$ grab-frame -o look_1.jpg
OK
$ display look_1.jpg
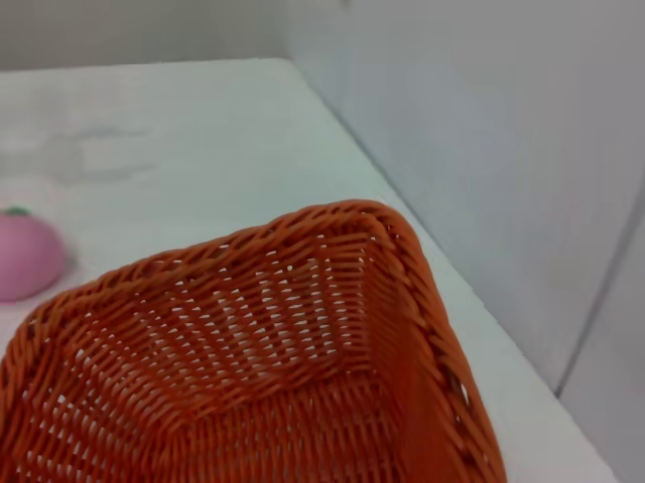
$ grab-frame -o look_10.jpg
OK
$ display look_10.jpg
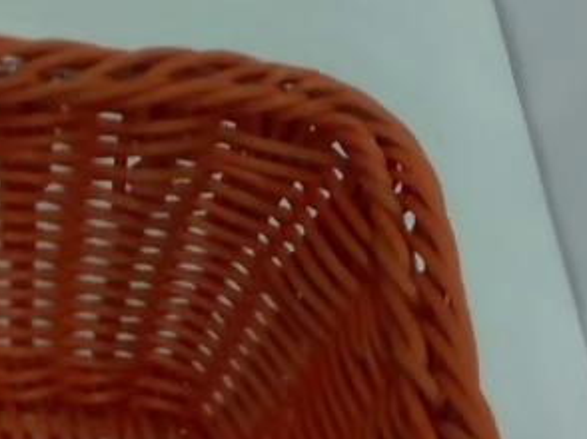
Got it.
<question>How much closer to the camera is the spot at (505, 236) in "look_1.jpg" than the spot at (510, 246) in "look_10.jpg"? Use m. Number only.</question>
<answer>0.075</answer>
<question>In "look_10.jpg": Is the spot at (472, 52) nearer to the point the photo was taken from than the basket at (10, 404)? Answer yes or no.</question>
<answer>No</answer>
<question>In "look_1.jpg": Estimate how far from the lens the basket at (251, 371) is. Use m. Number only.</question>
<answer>0.376</answer>
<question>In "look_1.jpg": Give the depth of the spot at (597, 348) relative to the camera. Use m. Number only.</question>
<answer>0.340</answer>
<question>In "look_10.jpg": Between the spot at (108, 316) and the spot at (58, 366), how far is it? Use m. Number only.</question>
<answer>0.025</answer>
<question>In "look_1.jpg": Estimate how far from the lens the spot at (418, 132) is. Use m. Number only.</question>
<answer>0.485</answer>
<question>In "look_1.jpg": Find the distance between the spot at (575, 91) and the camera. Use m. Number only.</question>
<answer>0.312</answer>
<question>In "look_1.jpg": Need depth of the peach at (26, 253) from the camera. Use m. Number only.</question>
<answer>0.435</answer>
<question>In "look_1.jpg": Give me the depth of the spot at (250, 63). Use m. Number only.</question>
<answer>0.782</answer>
